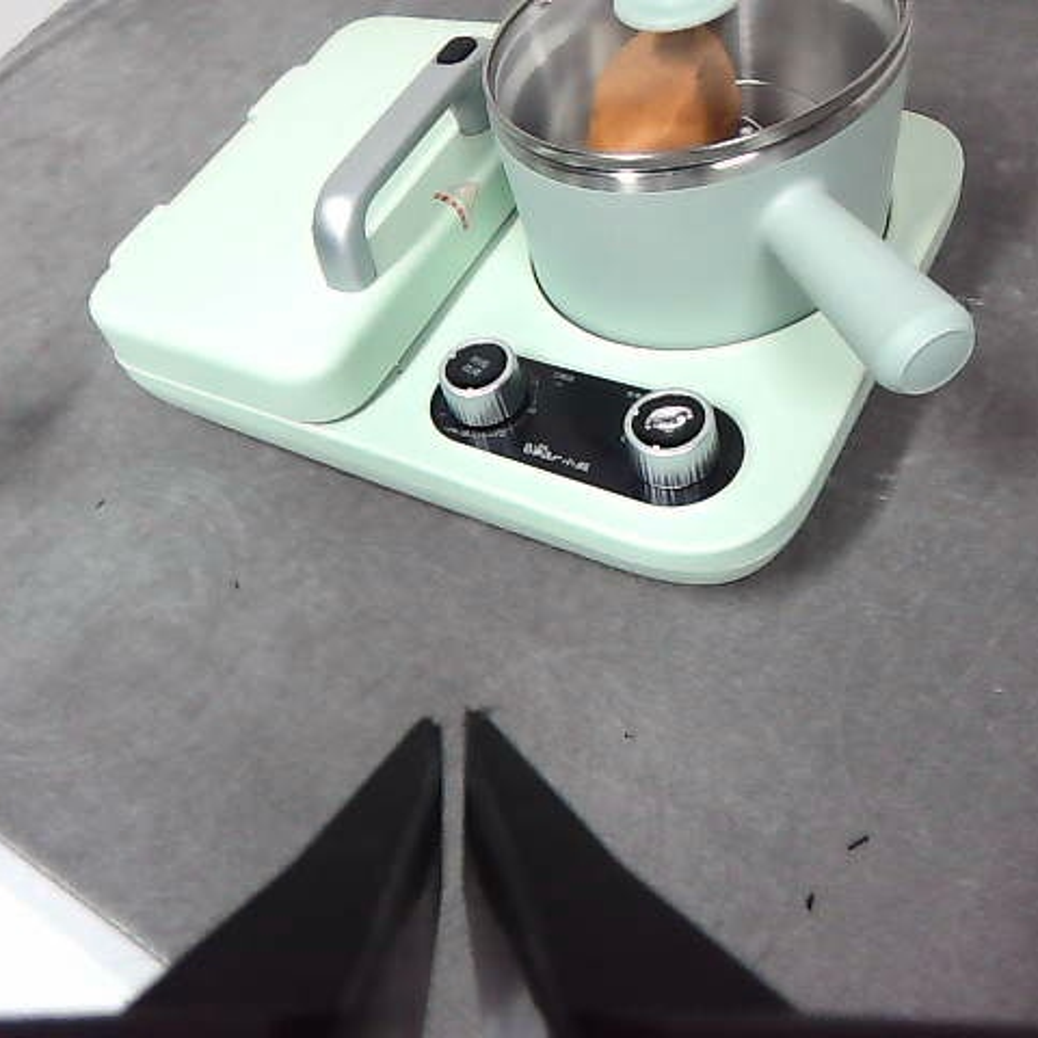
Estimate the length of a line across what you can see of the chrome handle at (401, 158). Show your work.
Physical size ≈ 12.2 cm
Endpoints: (323, 266), (482, 50)
Size in pixels = √((482 - 323)² + (266 - 50)²) = 268 px
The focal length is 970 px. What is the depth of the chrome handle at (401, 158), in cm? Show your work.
Depth = focal length · physical size / size in pixels = 970 · 12.2 / 268 = 44.2 cm
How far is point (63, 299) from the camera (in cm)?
64.2
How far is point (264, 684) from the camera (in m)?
0.428
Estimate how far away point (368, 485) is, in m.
0.477
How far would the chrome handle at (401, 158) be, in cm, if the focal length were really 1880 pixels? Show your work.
Depth = focal length · physical size / size in pixels = 1880 · 12.2 / 268 = 85.6 cm
